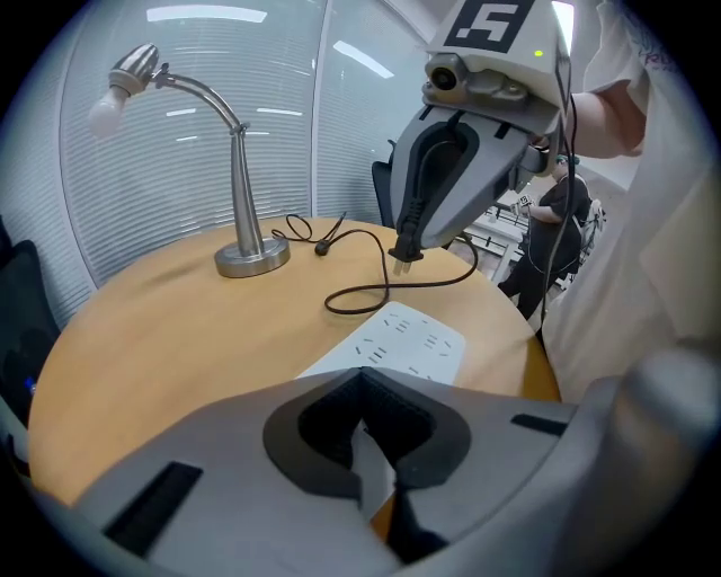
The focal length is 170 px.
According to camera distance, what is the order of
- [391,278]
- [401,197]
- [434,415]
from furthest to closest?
[391,278] → [401,197] → [434,415]

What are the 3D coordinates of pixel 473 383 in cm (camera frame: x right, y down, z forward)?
(10.5, 9.0, 12.6)

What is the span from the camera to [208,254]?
334 millimetres

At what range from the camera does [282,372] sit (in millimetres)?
131

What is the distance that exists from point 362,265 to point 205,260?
35.3 centimetres

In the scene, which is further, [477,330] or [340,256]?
[340,256]

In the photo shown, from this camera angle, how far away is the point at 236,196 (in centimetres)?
23.2

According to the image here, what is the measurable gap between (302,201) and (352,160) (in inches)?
15.84

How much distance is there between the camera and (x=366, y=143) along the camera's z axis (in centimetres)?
87.6

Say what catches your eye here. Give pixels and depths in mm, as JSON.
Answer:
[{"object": "strip", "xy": [404, 345], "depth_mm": 140}]

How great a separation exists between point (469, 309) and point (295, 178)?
0.88m

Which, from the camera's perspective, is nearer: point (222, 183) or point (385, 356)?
point (385, 356)

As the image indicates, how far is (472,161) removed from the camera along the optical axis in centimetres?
7.9

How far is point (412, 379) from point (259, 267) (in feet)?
0.92

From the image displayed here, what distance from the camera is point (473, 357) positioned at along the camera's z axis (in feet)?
0.50

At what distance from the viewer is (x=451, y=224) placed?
96 millimetres

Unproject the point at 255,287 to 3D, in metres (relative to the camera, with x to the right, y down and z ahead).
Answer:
(-0.158, 0.002, 0.235)

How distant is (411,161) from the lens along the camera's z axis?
111 mm
